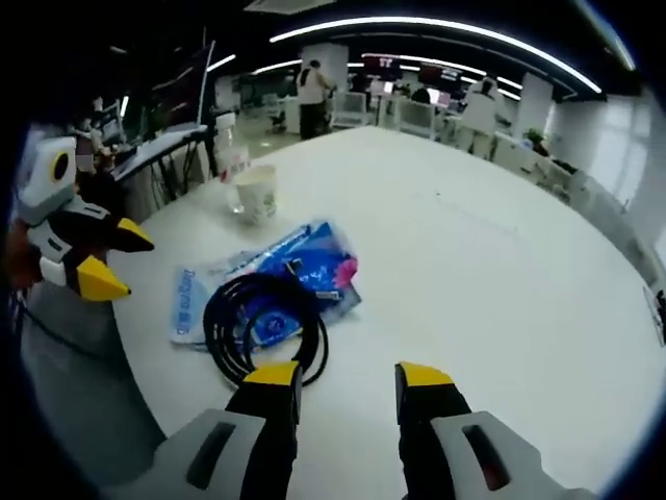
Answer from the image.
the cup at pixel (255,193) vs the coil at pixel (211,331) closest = coil
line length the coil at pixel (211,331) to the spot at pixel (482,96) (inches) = 111.0
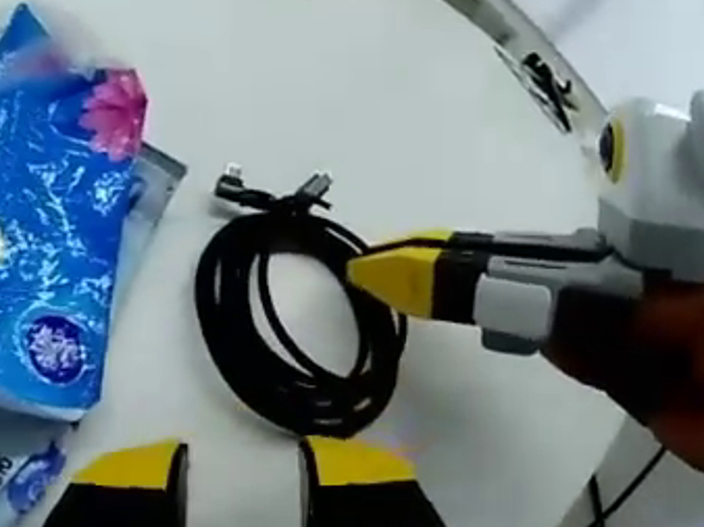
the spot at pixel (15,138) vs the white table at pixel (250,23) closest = spot at pixel (15,138)
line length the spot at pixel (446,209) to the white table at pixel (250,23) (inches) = 8.8
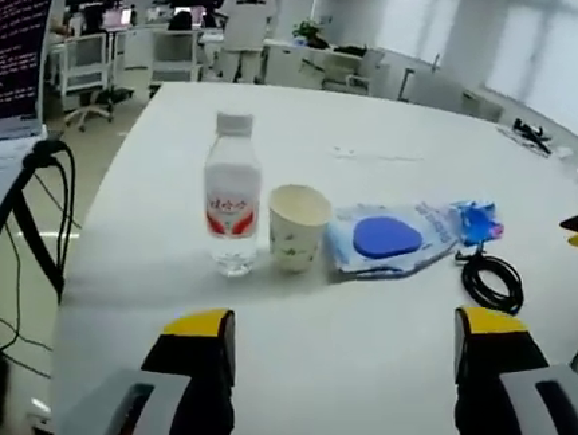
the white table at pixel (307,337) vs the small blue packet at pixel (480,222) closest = white table
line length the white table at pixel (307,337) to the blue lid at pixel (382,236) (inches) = 7.4
